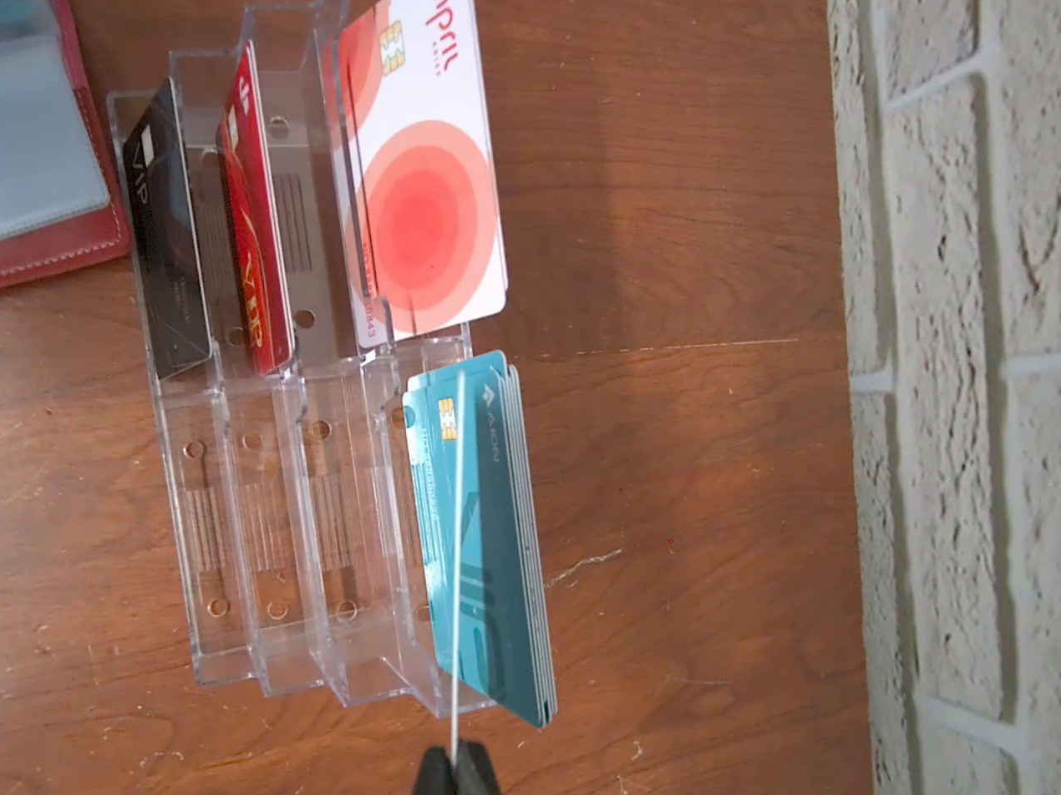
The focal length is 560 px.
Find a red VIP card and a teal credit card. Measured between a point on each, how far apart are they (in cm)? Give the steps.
Red VIP card: pixel (261, 268), depth ≈ 18.4 cm
Teal credit card: pixel (466, 411), depth ≈ 14.7 cm
Gap in the image plane ≈ 8.0 cm
Depth gap = 18.4 - 14.7 = 3.7 cm
Distance = √(gap in the image plane² + depth gap²) = √(8.0² + 3.7²) = 8.8 cm
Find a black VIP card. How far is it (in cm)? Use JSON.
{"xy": [154, 153], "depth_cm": 20.1}
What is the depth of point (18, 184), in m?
0.203
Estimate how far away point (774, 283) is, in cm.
31.2
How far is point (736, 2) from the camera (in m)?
0.302
